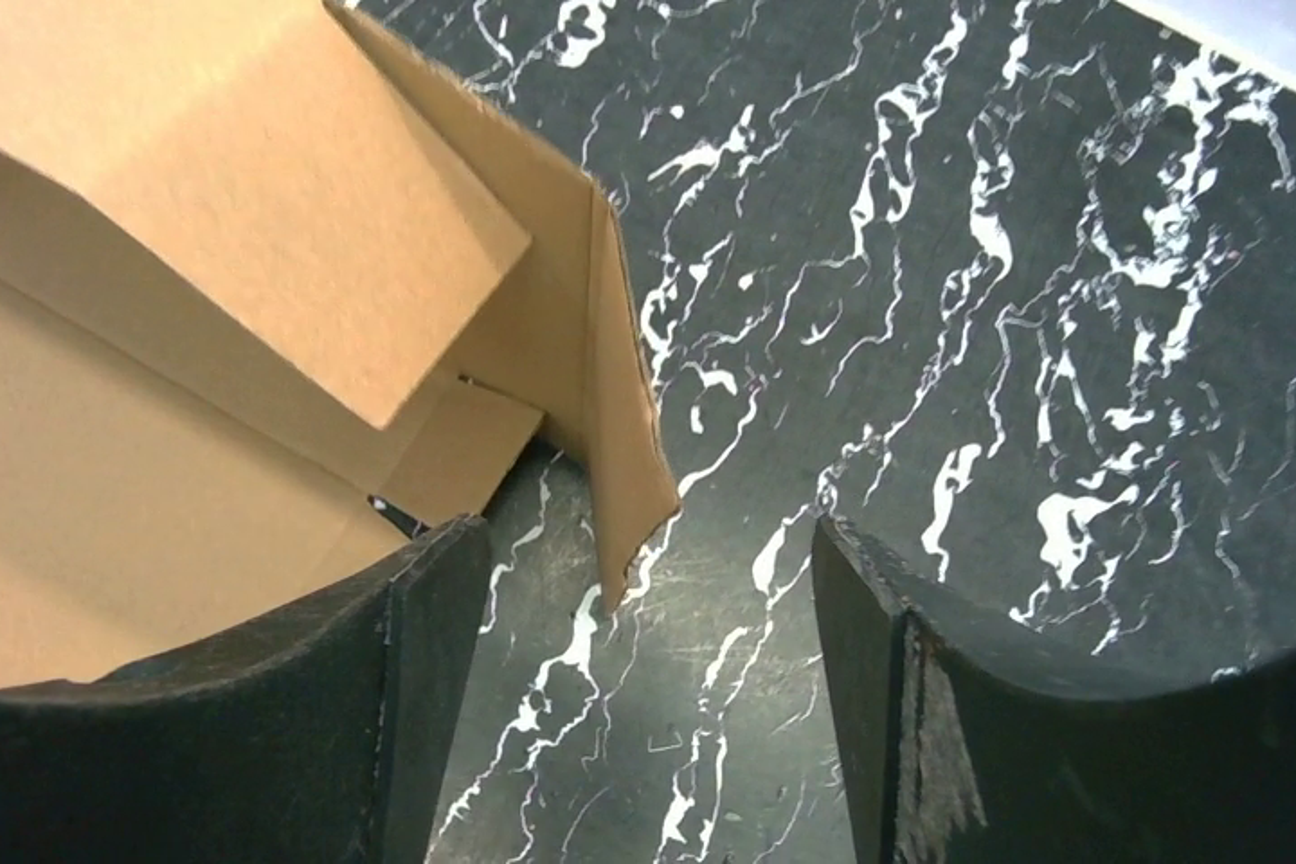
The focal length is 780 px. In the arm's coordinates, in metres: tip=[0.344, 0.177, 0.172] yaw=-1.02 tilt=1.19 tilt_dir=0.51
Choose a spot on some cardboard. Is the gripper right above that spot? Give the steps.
Cardboard: at (274, 270)
Where the gripper would land: (623, 612)
Offset right in the picture ≈ -0.067 m
Offset up in the picture ≈ 0.041 m
Picture right, in the arm's axes = (cos(yaw), sin(yaw)) = (cos(-1.02), sin(-1.02)) = (0.523, -0.852)
Picture up, in the arm's axes = (-sin(yaw), cos(yaw)) = (0.852, 0.523)
Move = offset right × picture right + offset up × picture up = -0.067 × (0.523, -0.852) + 0.041 × (0.852, 0.523) = (0.000, 0.079) m
New position = tip + move = (0.344, 0.177) + (0.000, 0.079) = (0.344, 0.256) m
Length of the move = √(0.000² + 0.079²) = 0.079 m
Lined up (within 0.02 m)? 0.079 ≥ 0.02, so no
